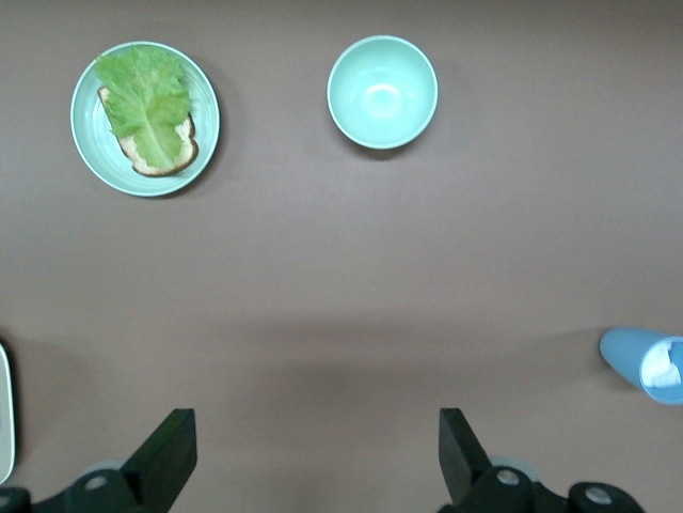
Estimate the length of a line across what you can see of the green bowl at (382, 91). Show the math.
True size ≈ 13.8 cm
Opposite edges: (327, 92), (438, 92)
Apparent size = 438 − 327 = 111 px
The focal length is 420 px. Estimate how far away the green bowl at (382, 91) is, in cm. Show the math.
Depth = focal length × true size / apparent size = 420 × 13.8 / 111 = 52.2 cm
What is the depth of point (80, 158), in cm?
57.1
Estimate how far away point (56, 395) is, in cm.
60.3
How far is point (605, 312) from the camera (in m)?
0.571
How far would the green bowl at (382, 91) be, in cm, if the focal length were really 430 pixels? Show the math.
Depth = focal length × true size / apparent size = 430 × 13.8 / 111 = 53.5 cm
